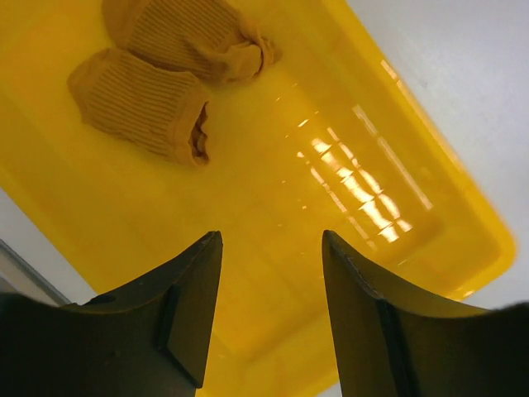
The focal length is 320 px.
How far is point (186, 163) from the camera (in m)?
0.24
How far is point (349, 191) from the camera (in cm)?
26.6
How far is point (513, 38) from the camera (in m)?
0.24
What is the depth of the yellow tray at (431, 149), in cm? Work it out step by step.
Real size ≈ 24.9 cm
Opposite edges: (73, 265), (377, 49)
Size in pixels = √((377 - 73)² + (265 - 49)²) = 373 px
Distance = focal length · real size / size in pixels = 320 · 24.9 / 373 = 21.4 cm
